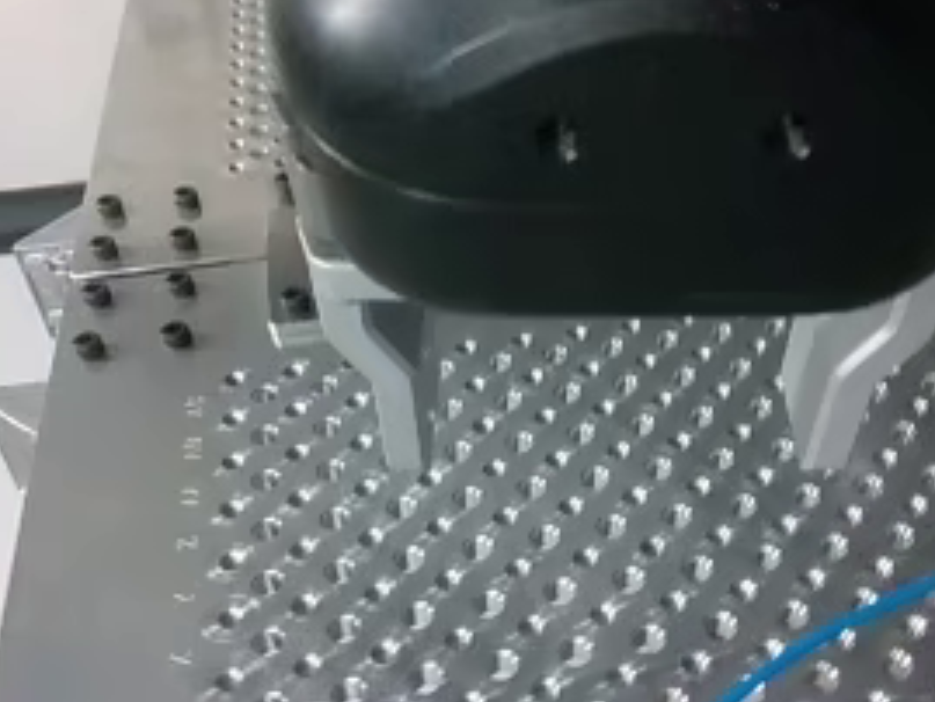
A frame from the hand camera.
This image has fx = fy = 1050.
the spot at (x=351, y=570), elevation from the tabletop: 0.0 cm
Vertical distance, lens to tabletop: 24.2 cm
